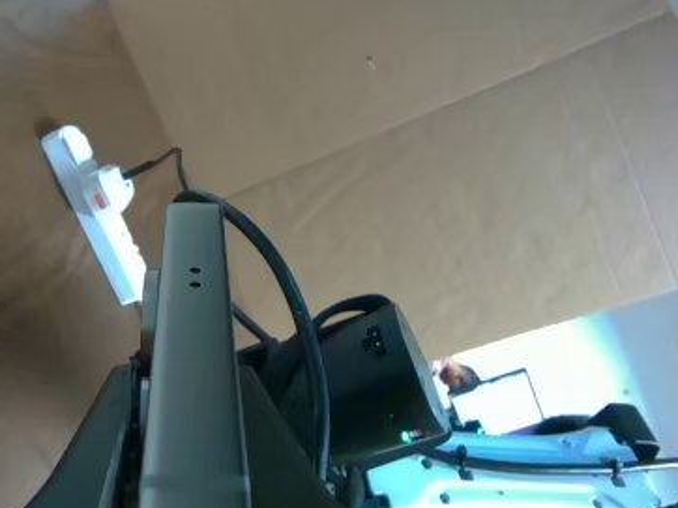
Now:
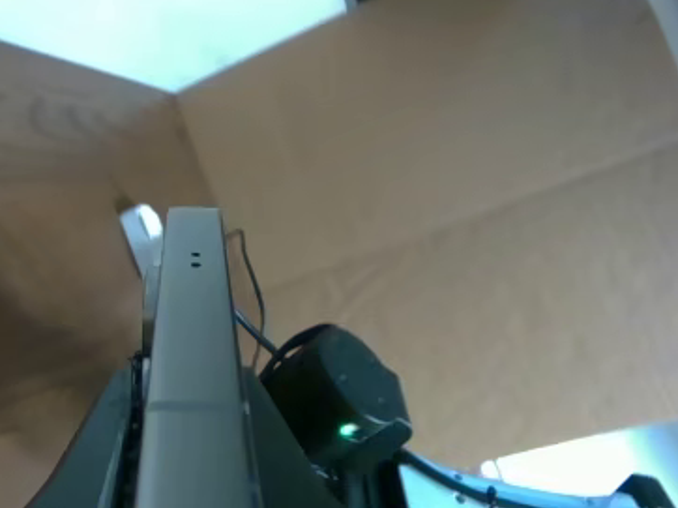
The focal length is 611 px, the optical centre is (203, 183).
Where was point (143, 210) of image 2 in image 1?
[68, 132]
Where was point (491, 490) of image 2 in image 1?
[461, 449]
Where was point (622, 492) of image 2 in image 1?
[599, 425]
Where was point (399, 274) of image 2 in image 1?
[354, 179]
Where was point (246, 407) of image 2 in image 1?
on the gripper
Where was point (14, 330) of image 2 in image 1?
out of view
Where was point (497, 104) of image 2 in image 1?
out of view
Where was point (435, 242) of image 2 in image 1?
[390, 144]
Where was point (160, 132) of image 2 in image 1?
[88, 39]
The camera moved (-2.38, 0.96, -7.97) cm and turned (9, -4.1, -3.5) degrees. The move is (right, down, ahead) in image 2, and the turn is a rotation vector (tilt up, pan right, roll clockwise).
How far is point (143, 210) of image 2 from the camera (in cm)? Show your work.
Same point in image 1: (68, 132)
Lens distortion: small
Without the rotation = (68, 132) rotated by (-9, 4.1, 3.5) degrees = (114, 221)
Parallax in x = 114 - 143 = -29 px
Pixels from centre = 114 - 203 = -89 px
Depth = (focal length · move right - pixels from centre · move ahead) / parallax = (611 · (-2.38) - (-89) · (-7.97)) / (-29) = (-1454.18 - 709.33) / (-29) = -2163.51 / (-29) = 74.6 cm
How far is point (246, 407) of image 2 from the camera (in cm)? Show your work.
Same point in image 1: it moves with the camera, so can't triangulate
Estimated depth ≈ 7.6 cm
